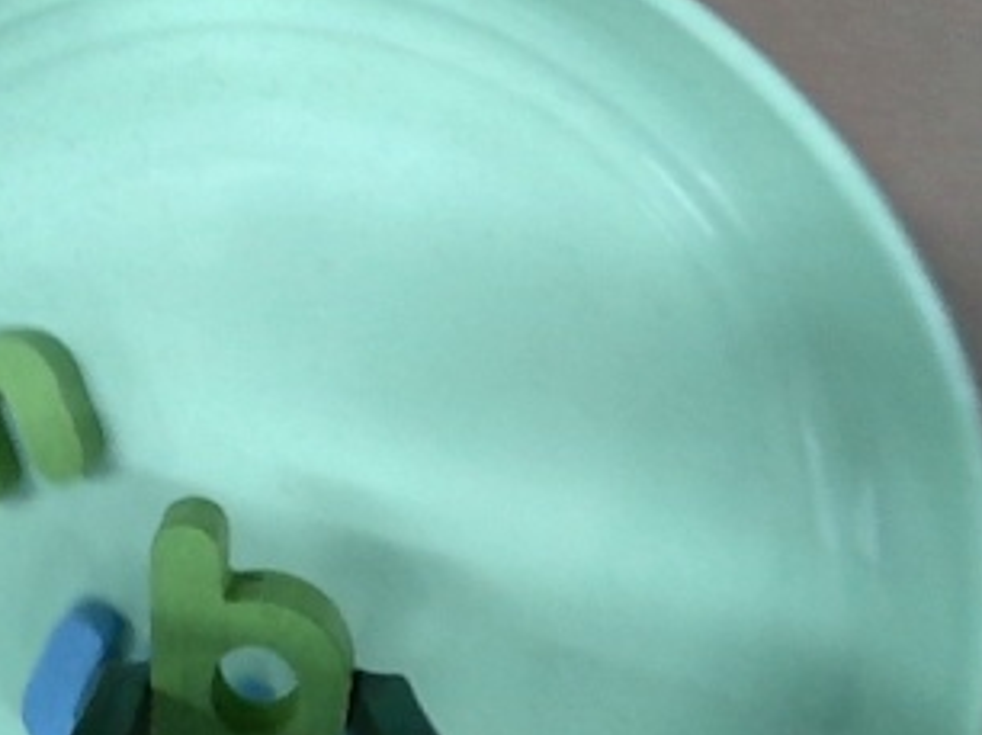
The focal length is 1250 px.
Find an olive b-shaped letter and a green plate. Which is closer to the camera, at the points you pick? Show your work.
Olive b-shaped letter: pixel (242, 637), depth: about 14.4 cm
Green plate: pixel (649, 171), depth: about 16.6 cm
Compare the depths: 14.4 < 16.6
Closer: olive b-shaped letter
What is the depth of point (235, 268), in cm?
18.1
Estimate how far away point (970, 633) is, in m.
0.153
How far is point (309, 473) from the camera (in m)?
0.185
